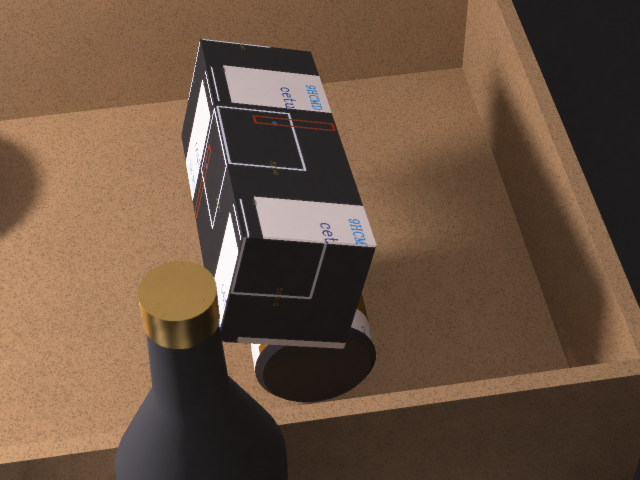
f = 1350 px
Query: Need depth of the spot at pixel (458, 17) from the camera. Answer in centimeters. Answer in a sentence.
Result: From the lens, the spot at pixel (458, 17) is about 101.6 cm away.
Query: What's the straight distance from the spot at pixel (458, 17) over to the spot at pixel (528, 219)? Answer in centimeters. Answer in a sentence.
Result: The vector from the spot at pixel (458, 17) to the spot at pixel (528, 219) has a length of 19.0 cm.
Query: Identify whichever of the spot at pixel (489, 306) and the box near (274, 197) lies farther from the camera. Answer in a sentence.
Result: Ranking the spot at pixel (489, 306) and the box near (274, 197) by depth, the farther comes out as the spot at pixel (489, 306).
Query: If I'm looking through this camera, how far away is the spot at pixel (519, 225)? Answer in centimeters. Answer in a sentence.
Result: The depth at the spot at pixel (519, 225) is 93.6 cm.
Query: how far apart the spot at pixel (389, 22) and the box near (274, 197)
Answer in centimeters. Answer in a sentence.
Result: The straight-line distance between the spot at pixel (389, 22) and the box near (274, 197) is 32.9 cm.
Query: The spot at pixel (1, 390) further away than the spot at pixel (414, 34)?
Result: No.
